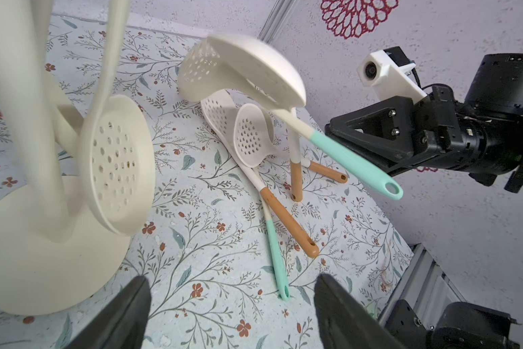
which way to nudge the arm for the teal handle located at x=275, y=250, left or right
The teal handle located at x=275, y=250? right.
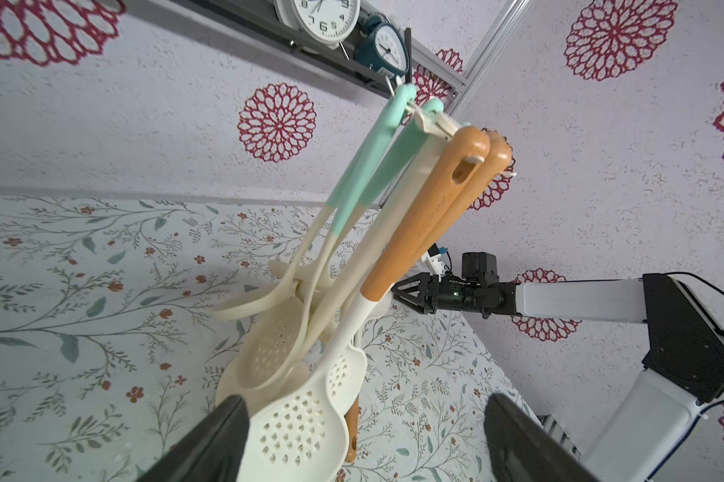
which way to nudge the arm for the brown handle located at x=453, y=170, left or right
The brown handle located at x=453, y=170? right.
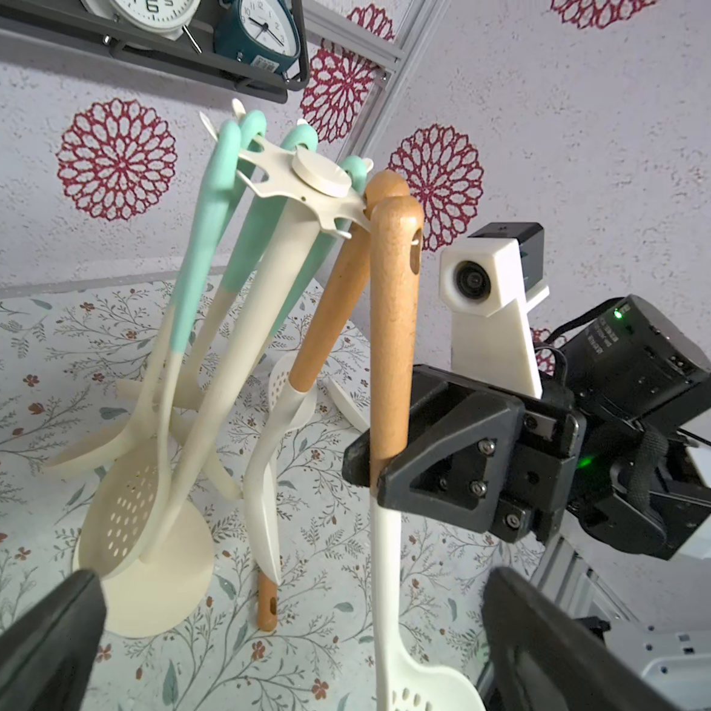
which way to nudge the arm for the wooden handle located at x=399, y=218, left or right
The wooden handle located at x=399, y=218? right.
